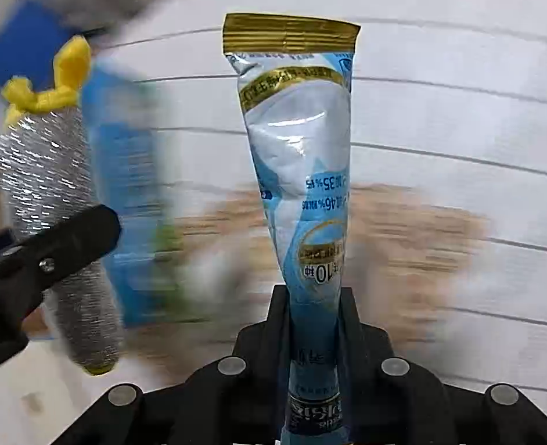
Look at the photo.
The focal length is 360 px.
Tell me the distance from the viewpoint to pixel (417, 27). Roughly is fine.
11 in
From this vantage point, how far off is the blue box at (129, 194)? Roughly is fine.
13 in
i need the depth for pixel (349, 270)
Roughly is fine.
12 in
